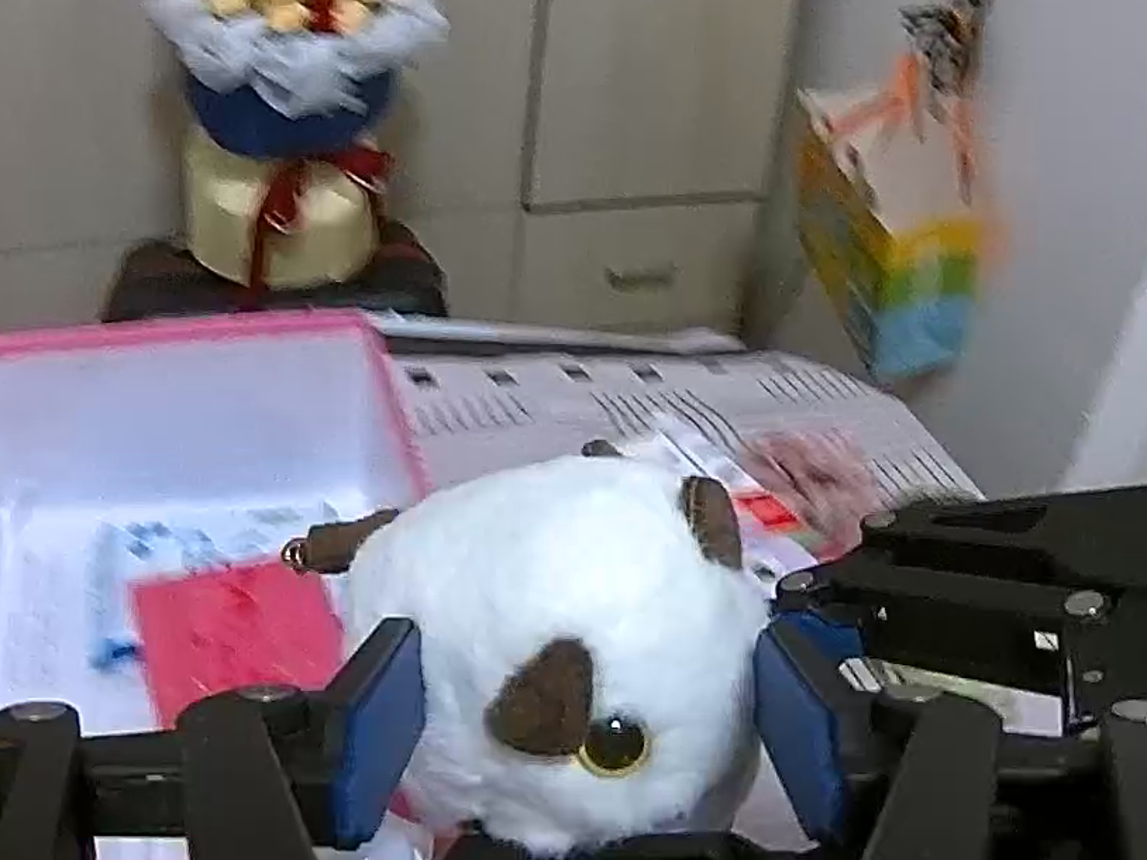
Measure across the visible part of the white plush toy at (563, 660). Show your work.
Real span: about 6.0 cm
Edge pixels: (529, 466), (597, 845)
Apparent span = sqrt((597 - 529)^2 + (845 - 466)^2) = 385 px
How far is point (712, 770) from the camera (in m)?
0.151
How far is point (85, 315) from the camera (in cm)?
115.9
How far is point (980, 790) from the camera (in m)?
0.082
